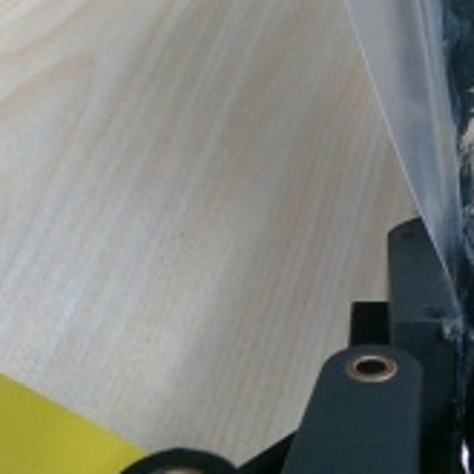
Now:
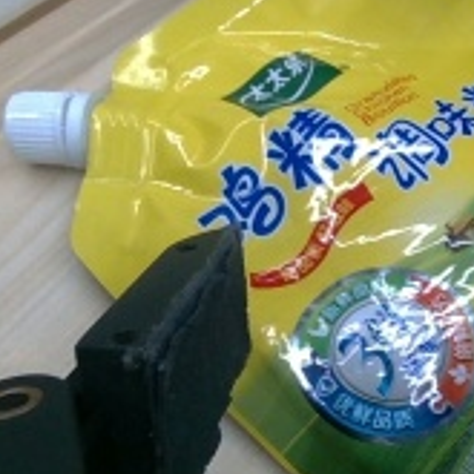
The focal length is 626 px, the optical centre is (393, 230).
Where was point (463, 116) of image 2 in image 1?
out of view
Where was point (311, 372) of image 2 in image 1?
out of view
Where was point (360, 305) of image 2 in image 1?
out of view
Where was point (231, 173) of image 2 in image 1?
out of view
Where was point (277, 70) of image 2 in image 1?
out of view
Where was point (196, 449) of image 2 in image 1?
on the gripper
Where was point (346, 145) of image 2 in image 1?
out of view
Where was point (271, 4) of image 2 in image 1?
out of view
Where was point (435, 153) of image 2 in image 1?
out of view
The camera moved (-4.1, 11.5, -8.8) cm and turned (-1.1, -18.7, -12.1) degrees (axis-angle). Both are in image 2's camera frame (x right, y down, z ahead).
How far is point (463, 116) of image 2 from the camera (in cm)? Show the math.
Same point in image 1: out of view, so can't triangulate
Depth ≈ 18.2 cm
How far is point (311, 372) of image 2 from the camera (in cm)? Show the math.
Same point in image 1: out of view, so can't triangulate
Depth ≈ 13.8 cm
